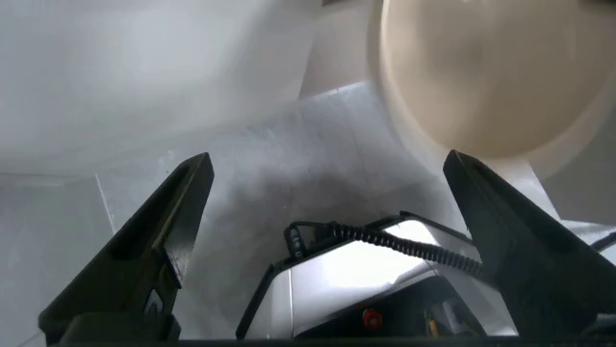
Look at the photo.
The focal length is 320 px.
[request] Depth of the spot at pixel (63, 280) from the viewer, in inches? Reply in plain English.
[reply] The depth is 18.9 inches.
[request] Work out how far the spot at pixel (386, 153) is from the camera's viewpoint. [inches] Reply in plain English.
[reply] I'd estimate 28.1 inches.
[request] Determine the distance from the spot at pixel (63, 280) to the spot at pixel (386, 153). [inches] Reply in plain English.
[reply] Best guess: 25.1 inches.
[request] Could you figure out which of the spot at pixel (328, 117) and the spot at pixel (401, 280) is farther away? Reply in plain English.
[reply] The spot at pixel (328, 117) is the more distant one.
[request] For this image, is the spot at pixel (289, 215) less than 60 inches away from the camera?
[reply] yes
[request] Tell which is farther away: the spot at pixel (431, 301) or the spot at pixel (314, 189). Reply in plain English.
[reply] That would be the spot at pixel (314, 189).
